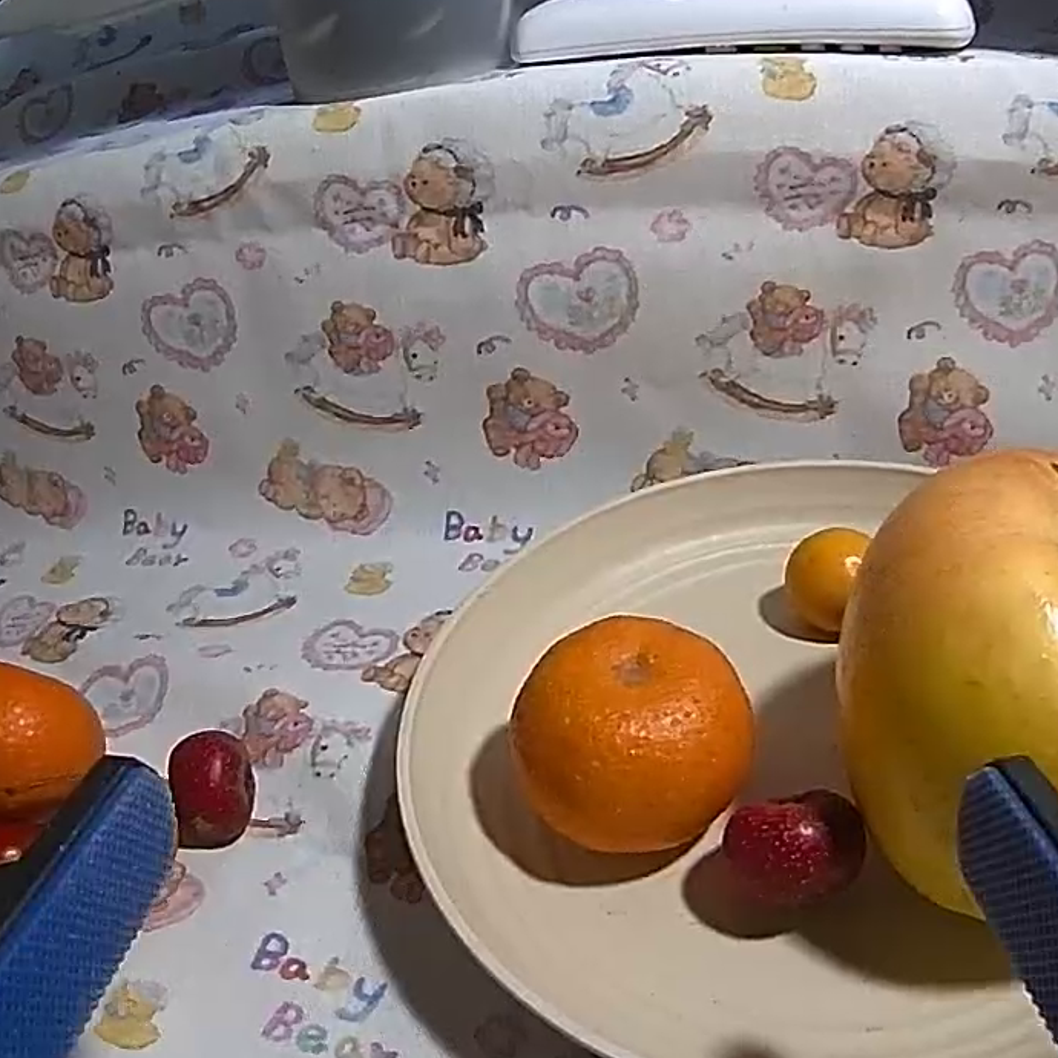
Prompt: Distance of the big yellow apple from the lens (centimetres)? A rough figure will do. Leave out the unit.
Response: 14

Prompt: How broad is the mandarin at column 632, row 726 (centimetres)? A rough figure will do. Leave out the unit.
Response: 5

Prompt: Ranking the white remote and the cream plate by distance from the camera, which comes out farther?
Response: white remote

